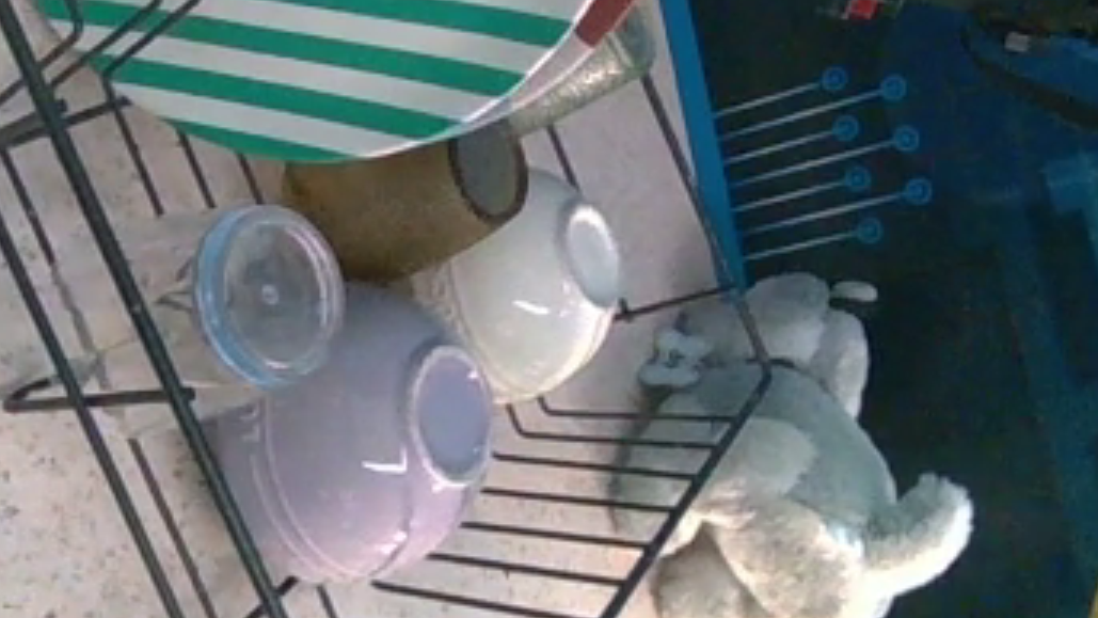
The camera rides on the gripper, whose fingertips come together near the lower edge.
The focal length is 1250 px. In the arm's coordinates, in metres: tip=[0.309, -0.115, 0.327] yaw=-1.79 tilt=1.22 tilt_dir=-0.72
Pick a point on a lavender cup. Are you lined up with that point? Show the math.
Lavender cup: at (356, 440)
Going straight down, the gripper lands: left of the image
Offset right in the image: about 0.239 m
Offset up in the image: about 0.097 m
Image right, in the arm's axes = (cos(yaw), sin(yaw)) = (cos(-1.79), sin(-1.79)) = (-0.217, -0.976)
Image up, in the arm's axes = (-sin(yaw), cos(yaw)) = (0.976, -0.217)
Move = offset right * image right + offset up * image up = 0.239 * (-0.217, -0.976) + 0.097 * (0.976, -0.217) = (0.043, -0.254) m
Goal = tip + move = (0.309, -0.115) + (0.043, -0.254) = (0.352, -0.369) m
Distance to move = sqrt(0.043^2 + (-0.254)^2) = 0.258 m
Lined up (within 0.02 m)? 0.258 >= 0.02, so no
